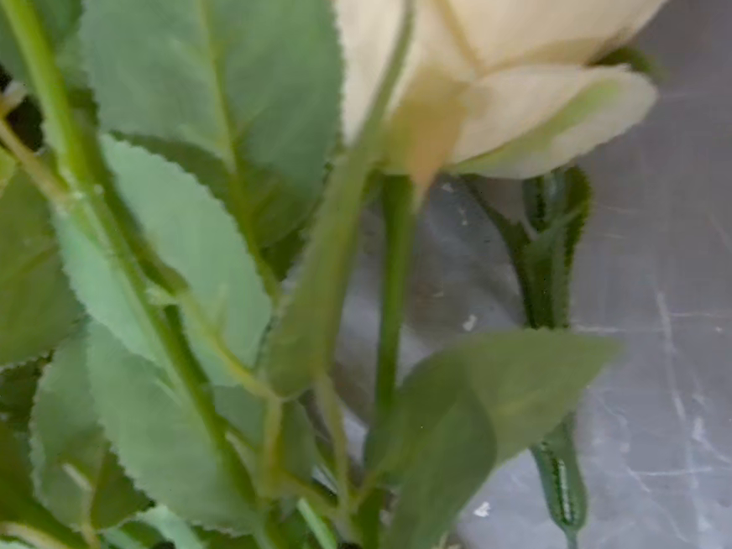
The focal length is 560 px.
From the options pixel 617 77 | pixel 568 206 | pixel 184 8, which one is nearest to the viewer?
pixel 184 8

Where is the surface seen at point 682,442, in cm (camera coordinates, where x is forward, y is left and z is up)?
(17.7, -8.2, -4.2)

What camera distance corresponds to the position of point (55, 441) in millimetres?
100

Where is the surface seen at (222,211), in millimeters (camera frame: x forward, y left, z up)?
(82, 22, 9)

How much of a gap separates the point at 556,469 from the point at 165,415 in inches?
4.60

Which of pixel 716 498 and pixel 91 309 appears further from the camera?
pixel 716 498

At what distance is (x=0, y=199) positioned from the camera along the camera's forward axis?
0.264ft

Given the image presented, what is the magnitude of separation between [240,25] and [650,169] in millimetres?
121

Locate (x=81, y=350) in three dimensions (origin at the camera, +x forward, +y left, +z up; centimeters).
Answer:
(10.0, 5.4, -1.4)

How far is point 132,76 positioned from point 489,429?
0.084 meters

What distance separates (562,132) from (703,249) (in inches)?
3.26

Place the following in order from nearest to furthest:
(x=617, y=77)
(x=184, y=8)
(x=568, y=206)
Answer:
(x=184, y=8) < (x=617, y=77) < (x=568, y=206)

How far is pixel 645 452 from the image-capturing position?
177mm

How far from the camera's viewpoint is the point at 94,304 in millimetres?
89

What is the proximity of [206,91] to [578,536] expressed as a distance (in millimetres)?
160

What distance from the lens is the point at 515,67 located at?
9.2 cm

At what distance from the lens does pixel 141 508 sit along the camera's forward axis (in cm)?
10.8

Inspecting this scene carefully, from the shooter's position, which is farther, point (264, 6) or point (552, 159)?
point (552, 159)

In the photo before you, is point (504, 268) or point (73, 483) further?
point (504, 268)

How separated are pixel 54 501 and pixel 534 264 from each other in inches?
4.57

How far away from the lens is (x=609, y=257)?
16.5cm

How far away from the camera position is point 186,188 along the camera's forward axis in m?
0.081

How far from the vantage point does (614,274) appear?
166 millimetres
